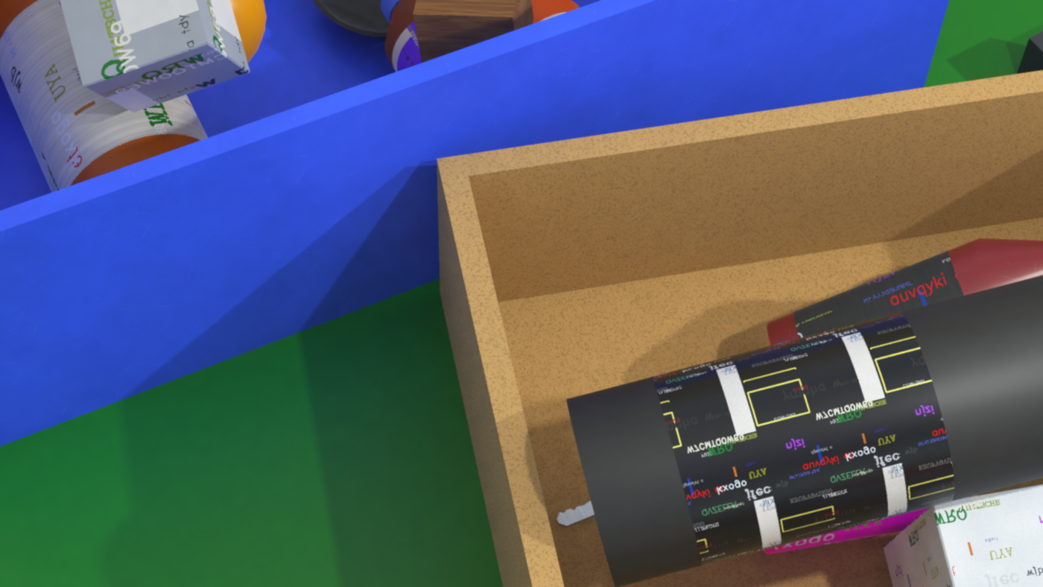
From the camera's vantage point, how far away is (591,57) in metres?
1.00

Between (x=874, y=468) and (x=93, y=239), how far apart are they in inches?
14.77

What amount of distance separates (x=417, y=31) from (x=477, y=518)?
256 mm

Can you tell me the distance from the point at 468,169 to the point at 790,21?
200 mm

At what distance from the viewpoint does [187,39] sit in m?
0.96

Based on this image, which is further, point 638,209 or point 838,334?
point 638,209

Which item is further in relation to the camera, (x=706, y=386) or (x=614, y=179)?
(x=614, y=179)

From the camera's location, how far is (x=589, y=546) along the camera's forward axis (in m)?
1.00

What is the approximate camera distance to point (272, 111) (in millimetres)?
1156

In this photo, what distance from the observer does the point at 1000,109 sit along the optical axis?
102.9 cm

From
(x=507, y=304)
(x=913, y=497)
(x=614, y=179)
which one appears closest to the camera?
(x=913, y=497)

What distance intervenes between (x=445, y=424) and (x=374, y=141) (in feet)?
0.53

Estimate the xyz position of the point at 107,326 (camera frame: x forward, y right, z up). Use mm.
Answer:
(992, -207, -17)

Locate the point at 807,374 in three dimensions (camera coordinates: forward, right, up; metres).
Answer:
(0.866, 0.125, -0.035)

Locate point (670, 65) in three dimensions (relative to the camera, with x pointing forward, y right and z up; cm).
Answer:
(103.5, 7.7, 11.9)

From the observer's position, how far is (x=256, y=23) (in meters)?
1.05

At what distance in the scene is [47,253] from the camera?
926 millimetres

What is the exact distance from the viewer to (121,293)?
0.98m

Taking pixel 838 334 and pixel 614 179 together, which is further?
pixel 614 179

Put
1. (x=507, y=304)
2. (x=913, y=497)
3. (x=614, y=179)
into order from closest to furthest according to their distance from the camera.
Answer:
(x=913, y=497) → (x=614, y=179) → (x=507, y=304)

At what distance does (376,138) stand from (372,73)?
0.21 m

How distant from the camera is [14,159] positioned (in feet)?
3.71

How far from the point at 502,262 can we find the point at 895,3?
0.26 meters
